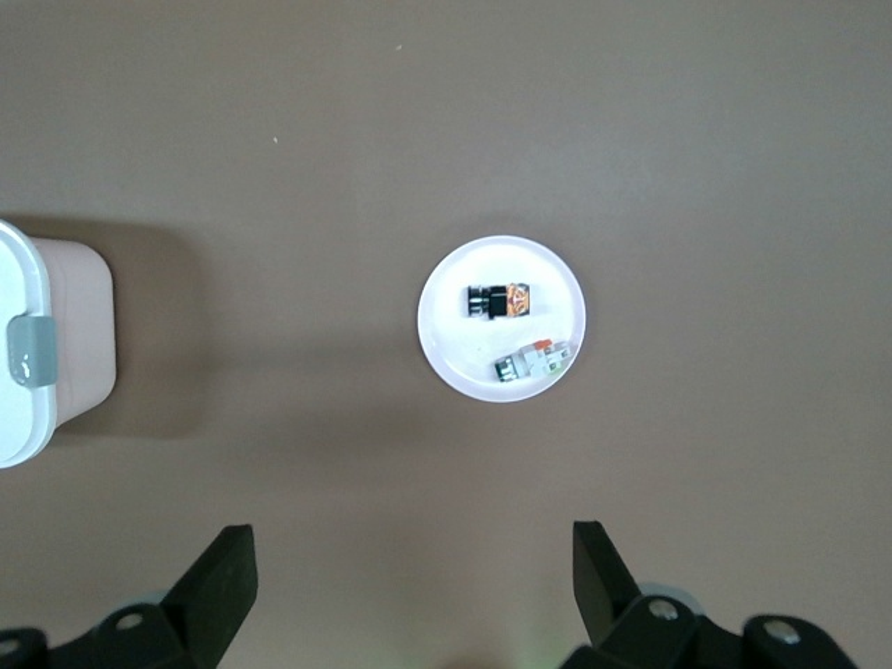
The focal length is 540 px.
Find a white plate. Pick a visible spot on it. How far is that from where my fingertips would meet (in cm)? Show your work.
Where the fingertips would meet: pixel (413, 533), depth ≈ 16.4 cm
White plate: pixel (455, 356), depth ≈ 61.9 cm
Forward = object depth - fingertip depth = 61.9 - 16.4 = 45.5 cm
Right of the fingertips ≈ 1.7 cm
Down from the fingertips ≈ -3.8 cm
Total distance = √(forward² + right² + down²) = √(45.5² + 1.7² + (-3.8)²) = 45.7 cm
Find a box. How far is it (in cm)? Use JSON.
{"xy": [29, 406], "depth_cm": 49.5}
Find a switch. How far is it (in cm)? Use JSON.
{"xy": [499, 298], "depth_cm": 58.6}
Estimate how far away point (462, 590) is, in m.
0.669
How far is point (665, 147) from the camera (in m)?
0.579
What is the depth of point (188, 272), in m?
0.628
